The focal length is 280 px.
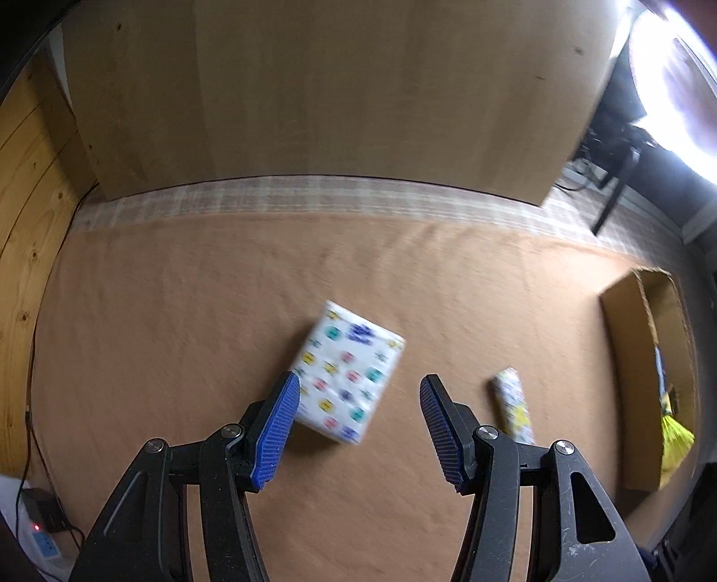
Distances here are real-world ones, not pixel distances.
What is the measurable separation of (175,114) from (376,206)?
0.740 feet

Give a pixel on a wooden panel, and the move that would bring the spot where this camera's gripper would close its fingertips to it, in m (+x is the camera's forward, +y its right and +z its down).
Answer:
[336, 98], offset (0.058, -0.019, -0.210)

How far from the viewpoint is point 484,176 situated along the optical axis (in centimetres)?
26.3

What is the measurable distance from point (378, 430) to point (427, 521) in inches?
3.35

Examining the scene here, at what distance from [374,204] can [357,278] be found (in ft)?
0.271

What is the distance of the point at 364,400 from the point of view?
159 mm

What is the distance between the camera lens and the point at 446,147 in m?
0.232

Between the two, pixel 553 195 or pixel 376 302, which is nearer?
pixel 376 302

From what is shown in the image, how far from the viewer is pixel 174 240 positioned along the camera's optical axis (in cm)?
21.7

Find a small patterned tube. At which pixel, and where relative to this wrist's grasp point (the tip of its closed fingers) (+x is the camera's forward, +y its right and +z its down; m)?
[515,405], offset (0.053, 0.123, 0.044)

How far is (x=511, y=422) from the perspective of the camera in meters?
0.179

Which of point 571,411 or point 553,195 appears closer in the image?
point 571,411

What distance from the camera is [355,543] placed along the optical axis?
14.5 centimetres

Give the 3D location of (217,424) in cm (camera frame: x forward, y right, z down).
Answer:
(16.8, -10.1, 8.6)

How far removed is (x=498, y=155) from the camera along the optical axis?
236 mm

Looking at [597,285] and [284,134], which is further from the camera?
[597,285]

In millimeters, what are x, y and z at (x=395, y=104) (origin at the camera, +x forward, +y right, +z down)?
(193, 32, -172)

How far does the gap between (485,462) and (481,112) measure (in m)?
0.265

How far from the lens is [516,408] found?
0.183 m
